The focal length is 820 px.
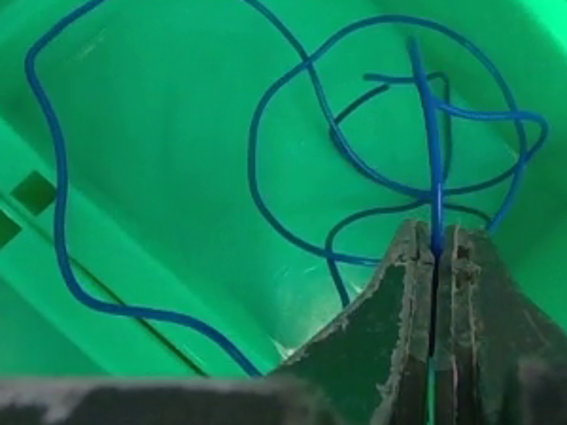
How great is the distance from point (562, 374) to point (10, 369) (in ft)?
0.759

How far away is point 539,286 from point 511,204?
0.034 meters

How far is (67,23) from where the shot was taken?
8.52 inches

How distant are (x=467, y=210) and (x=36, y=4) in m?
0.140

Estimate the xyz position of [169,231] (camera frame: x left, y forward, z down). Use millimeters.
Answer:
(32, 253, 5)

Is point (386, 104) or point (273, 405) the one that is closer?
point (273, 405)

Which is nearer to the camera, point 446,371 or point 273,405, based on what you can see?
point 273,405

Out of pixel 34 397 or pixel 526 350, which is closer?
pixel 34 397

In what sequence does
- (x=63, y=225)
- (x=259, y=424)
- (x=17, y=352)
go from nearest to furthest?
(x=259, y=424)
(x=63, y=225)
(x=17, y=352)

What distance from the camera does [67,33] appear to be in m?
0.234

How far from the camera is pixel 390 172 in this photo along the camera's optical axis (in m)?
0.262

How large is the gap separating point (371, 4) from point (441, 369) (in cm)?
19.4

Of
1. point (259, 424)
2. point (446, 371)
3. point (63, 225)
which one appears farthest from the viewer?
point (63, 225)

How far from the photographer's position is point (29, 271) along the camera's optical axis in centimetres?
17.4

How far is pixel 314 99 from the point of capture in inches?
10.15

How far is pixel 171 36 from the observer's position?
0.252 m

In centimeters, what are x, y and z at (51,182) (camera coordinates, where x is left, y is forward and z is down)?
(4.4, 17.6, -0.7)

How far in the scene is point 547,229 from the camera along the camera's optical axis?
0.856ft

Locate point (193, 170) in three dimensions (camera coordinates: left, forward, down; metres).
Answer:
(0.025, 0.254, -0.013)

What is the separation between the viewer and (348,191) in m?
0.260

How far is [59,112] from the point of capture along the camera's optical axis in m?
0.247

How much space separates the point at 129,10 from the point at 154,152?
1.65 inches
